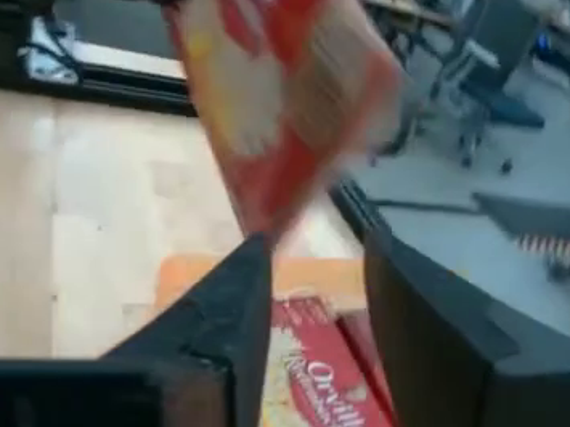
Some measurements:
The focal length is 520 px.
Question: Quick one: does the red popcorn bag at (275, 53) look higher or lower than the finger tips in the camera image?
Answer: higher

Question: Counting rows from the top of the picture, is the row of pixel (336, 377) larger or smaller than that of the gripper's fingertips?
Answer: larger

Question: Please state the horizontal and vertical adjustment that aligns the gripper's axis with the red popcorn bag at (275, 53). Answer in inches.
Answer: left by 0.3, then up by 1.0

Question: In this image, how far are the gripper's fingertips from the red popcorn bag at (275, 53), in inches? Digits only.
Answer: 4.1

